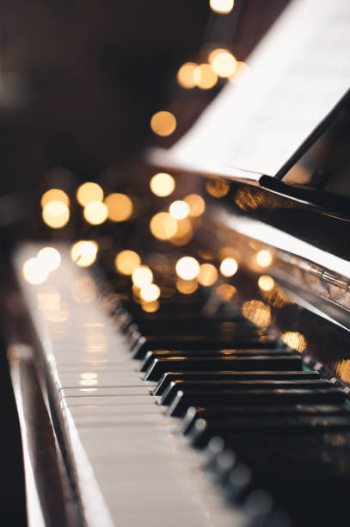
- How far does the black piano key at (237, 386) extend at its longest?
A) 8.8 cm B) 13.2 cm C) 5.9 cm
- A
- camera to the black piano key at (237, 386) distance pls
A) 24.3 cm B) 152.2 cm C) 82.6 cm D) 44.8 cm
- D
